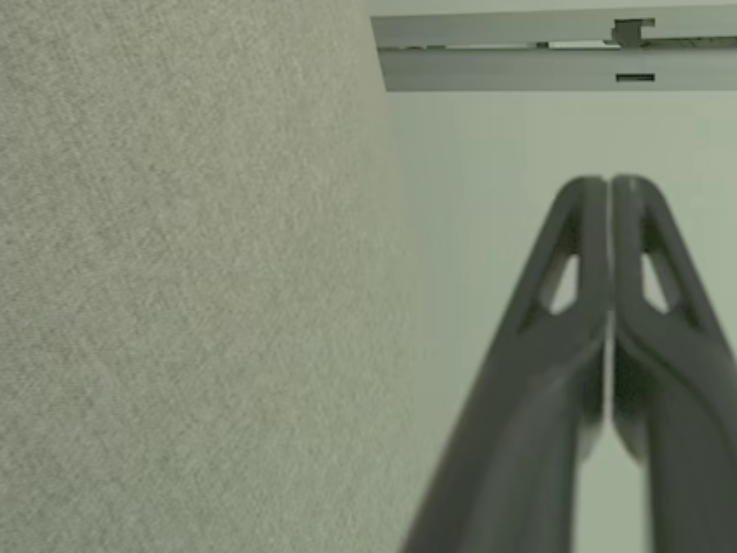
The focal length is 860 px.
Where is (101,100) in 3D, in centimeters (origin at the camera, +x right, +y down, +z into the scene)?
(-6.8, -4.7, 24.0)

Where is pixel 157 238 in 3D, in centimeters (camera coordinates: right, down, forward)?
(-5.8, -1.2, 26.4)

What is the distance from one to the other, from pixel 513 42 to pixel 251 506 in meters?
0.52

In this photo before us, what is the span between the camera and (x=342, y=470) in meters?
0.39

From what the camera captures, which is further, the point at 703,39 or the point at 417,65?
the point at 417,65

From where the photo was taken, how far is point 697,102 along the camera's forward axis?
70.4 centimetres

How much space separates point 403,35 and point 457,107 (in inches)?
3.24

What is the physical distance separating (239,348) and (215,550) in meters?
0.06

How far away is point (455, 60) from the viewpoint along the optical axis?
2.467 feet

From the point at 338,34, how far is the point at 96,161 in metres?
0.17

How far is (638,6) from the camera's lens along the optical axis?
66.4 centimetres

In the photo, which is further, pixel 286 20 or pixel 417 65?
pixel 417 65

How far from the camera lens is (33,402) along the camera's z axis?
0.748 feet

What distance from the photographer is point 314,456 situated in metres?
0.36

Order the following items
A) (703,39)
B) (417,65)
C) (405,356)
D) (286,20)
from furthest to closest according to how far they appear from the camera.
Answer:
(417,65)
(703,39)
(405,356)
(286,20)

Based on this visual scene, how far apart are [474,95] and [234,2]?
49.5cm

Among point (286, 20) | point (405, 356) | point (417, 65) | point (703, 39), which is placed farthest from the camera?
point (417, 65)

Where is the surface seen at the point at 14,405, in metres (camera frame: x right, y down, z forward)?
(-0.078, 0.028, 0.222)

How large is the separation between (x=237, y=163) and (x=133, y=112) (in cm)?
5.6

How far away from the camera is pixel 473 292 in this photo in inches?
35.91

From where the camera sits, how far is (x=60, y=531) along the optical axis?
0.785ft

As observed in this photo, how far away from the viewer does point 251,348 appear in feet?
1.03
